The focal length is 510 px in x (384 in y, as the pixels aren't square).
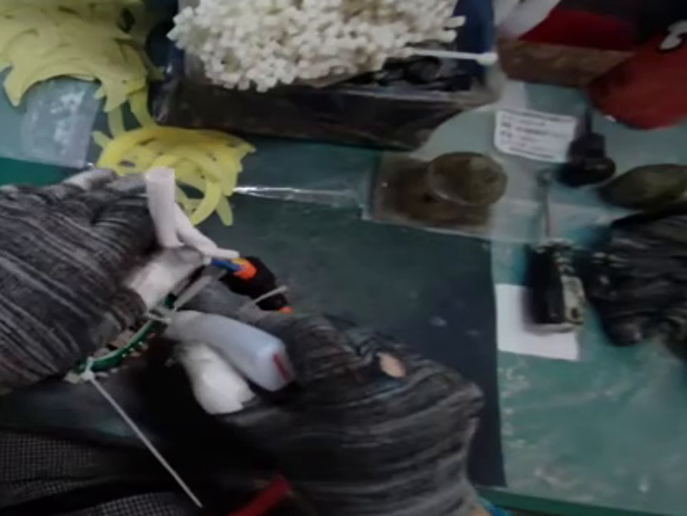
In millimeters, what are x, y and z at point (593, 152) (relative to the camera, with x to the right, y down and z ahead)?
(150, -93, 501)

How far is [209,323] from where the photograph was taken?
233mm

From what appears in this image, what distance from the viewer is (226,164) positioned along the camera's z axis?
1.235 ft

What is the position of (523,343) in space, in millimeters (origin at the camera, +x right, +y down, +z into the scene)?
(104, 76, 429)

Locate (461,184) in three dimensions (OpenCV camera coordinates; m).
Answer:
(0.070, -0.066, 0.453)

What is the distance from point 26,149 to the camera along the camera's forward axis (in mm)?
310

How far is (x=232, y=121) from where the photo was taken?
1.219 ft

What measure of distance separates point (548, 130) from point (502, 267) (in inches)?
5.99

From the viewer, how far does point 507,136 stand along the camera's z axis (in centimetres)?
49.3

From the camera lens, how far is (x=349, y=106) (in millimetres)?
403

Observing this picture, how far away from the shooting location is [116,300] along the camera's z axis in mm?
175

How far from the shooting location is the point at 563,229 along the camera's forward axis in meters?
0.465

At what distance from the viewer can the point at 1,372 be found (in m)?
0.140

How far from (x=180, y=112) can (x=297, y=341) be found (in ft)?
0.800
